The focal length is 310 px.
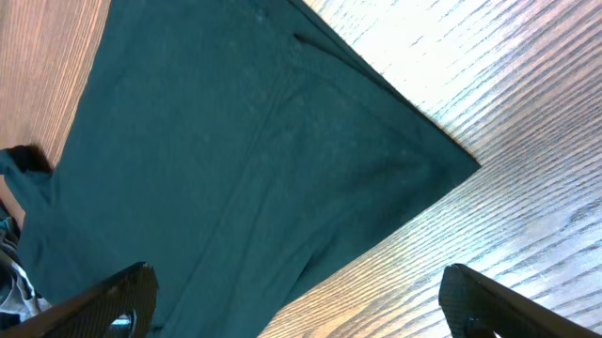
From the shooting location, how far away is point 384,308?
0.794 feet

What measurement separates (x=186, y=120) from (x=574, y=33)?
285mm

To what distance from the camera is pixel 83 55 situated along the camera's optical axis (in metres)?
0.345

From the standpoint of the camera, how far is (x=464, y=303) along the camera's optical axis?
82 millimetres

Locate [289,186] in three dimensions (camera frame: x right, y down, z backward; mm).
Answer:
(-8, 16, -256)

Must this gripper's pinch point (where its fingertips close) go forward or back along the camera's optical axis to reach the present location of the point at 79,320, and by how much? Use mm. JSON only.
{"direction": "back", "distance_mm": 32}

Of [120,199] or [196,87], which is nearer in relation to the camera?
[196,87]

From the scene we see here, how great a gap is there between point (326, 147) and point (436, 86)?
0.085 metres

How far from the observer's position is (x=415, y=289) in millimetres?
226

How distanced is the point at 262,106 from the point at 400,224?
140 mm

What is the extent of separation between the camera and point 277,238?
275 millimetres

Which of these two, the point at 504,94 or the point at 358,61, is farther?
the point at 358,61

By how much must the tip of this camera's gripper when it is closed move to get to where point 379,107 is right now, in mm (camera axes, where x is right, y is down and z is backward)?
(55, -76, -112)

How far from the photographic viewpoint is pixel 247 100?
0.837 feet

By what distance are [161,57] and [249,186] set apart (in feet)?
0.492

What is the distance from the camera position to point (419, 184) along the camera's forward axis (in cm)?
20.7

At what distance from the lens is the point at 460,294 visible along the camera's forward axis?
0.278ft

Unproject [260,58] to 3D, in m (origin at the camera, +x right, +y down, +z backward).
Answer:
(-0.030, -0.086, -0.241)

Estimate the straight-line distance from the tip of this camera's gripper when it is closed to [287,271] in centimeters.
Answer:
19.3

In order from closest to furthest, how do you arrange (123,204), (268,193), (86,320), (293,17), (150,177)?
(86,320), (293,17), (268,193), (150,177), (123,204)

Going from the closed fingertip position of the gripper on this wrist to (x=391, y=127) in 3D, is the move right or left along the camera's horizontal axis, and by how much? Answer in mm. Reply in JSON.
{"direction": "right", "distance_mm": 63}

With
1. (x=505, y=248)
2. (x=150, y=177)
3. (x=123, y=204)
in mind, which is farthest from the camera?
(x=123, y=204)

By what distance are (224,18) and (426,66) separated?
0.163 metres

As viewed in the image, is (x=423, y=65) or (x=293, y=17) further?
(x=293, y=17)

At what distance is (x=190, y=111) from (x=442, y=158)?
22.0 centimetres

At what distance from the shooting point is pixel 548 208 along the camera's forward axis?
177 mm

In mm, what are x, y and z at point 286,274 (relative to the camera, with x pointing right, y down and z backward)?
(-11, 98, -279)
